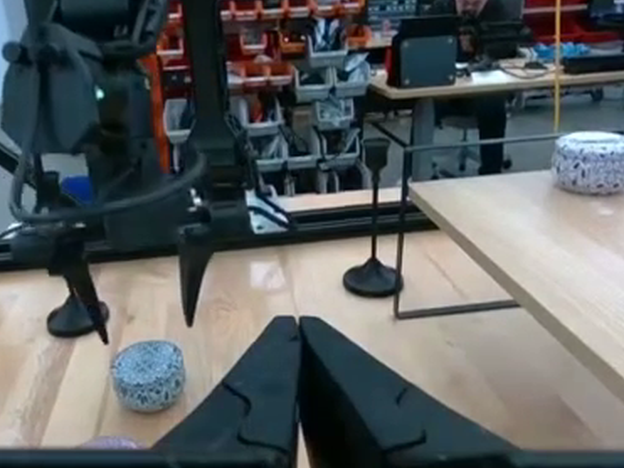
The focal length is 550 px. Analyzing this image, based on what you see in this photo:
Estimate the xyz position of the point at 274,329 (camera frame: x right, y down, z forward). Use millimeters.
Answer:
(-7, 17, 100)

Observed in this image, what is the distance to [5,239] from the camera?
0.730m

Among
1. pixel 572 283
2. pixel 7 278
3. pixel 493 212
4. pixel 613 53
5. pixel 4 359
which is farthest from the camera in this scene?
pixel 613 53

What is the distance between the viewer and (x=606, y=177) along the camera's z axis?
18.54 inches

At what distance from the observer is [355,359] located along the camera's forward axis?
0.085 metres

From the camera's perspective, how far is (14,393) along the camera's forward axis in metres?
0.465

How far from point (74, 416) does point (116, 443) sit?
105 millimetres

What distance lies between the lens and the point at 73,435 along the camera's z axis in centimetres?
41.8

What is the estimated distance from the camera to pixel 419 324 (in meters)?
0.572

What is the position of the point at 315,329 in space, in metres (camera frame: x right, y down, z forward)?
(0.000, 0.017, 0.098)

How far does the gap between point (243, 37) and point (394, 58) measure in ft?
2.034

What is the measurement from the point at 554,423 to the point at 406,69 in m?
1.994

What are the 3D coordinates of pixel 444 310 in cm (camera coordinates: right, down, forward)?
(13.7, 8.1, 59.5)

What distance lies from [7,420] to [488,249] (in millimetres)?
410

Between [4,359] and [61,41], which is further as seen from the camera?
[4,359]

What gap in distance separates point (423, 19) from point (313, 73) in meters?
0.466

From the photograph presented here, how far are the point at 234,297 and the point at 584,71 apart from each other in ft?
7.930

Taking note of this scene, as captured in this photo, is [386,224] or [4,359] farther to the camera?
[386,224]

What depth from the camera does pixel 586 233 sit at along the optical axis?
0.410 m

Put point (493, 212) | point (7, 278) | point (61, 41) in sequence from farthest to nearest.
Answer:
1. point (7, 278)
2. point (493, 212)
3. point (61, 41)

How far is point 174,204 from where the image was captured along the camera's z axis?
1.204 feet

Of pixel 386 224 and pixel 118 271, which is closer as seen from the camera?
pixel 118 271

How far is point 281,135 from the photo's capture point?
2.338m
